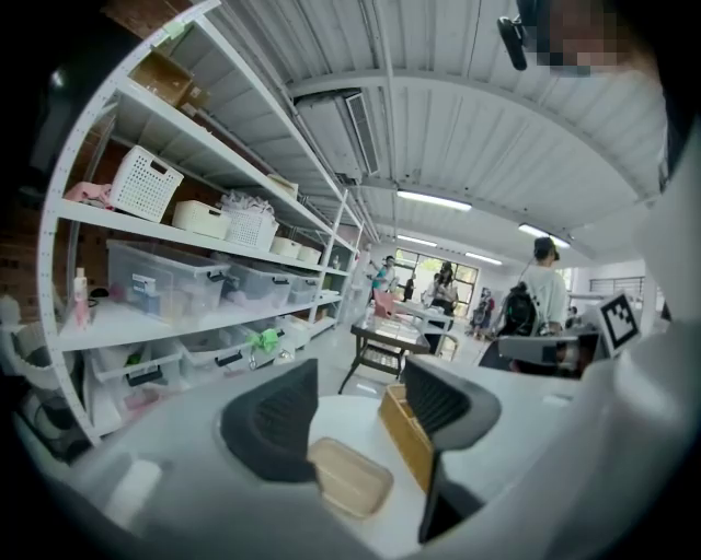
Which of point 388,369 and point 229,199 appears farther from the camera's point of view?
point 388,369

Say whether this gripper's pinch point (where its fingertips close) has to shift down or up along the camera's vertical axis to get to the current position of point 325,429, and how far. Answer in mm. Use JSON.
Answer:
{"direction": "down", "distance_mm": 311}

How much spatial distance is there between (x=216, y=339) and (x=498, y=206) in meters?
4.16

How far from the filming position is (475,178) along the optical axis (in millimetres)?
1929

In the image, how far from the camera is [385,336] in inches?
45.28

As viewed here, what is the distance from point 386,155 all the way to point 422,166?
1.851ft

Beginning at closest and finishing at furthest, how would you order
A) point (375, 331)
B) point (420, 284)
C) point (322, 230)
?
point (375, 331) < point (322, 230) < point (420, 284)

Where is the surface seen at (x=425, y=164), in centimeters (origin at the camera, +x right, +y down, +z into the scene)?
(99.1, -169.1, 204.9)

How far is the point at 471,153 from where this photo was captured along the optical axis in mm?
1532

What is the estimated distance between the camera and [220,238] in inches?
28.81

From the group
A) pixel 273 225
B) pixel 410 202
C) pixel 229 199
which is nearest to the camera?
pixel 229 199

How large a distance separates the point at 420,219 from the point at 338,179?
234.7 cm

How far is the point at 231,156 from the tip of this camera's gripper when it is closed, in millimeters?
959

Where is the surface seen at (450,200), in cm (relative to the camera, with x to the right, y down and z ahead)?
(139.0, -118.5, 216.2)

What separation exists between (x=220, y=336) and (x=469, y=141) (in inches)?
121.51

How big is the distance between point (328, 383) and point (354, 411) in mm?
1141

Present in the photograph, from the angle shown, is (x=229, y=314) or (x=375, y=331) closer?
(x=229, y=314)

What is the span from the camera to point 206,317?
2.244ft

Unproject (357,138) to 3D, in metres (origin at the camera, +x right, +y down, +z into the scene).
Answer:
(-0.004, -1.641, 1.579)

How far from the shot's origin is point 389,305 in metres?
2.98

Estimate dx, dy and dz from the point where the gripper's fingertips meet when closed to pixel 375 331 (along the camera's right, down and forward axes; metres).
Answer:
(0.119, 0.337, 1.080)

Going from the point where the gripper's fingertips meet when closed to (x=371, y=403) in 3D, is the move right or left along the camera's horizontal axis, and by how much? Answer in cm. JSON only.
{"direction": "right", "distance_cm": 3.5}

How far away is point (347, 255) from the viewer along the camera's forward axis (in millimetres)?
2792

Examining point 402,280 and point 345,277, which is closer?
point 345,277

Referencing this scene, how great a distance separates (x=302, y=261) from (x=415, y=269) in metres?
4.63

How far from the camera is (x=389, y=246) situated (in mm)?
5697

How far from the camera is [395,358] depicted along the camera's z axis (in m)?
1.56
